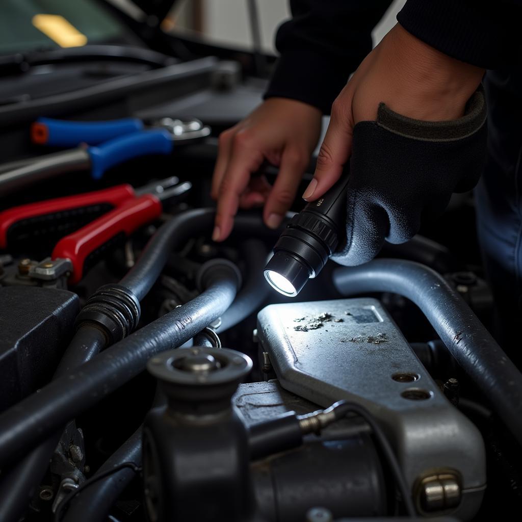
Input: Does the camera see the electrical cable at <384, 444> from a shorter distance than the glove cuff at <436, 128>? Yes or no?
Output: yes
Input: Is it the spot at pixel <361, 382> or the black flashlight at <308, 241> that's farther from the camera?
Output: the black flashlight at <308, 241>
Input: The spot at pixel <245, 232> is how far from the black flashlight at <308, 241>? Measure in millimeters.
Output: 206 millimeters
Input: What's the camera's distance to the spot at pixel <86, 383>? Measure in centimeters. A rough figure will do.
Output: 65 centimeters
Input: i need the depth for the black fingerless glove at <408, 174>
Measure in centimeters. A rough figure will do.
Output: 76 centimeters
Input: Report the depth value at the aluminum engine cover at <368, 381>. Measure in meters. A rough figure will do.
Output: 0.69 meters
